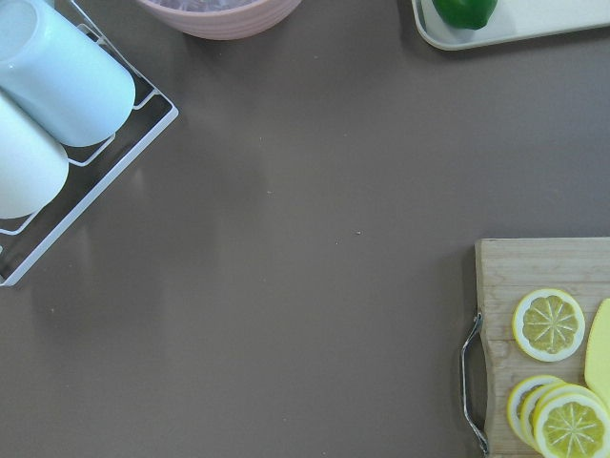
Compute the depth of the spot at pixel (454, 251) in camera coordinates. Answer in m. 0.398 m
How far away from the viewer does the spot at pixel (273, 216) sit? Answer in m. 0.411 m
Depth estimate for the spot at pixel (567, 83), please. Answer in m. 0.415 m
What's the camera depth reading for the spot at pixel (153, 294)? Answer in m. 0.406 m
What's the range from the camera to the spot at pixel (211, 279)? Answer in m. 0.406 m
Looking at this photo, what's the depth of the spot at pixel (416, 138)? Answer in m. 0.415 m
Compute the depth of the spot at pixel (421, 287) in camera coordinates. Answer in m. 0.395 m
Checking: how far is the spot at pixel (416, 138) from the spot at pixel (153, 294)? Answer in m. 0.282 m
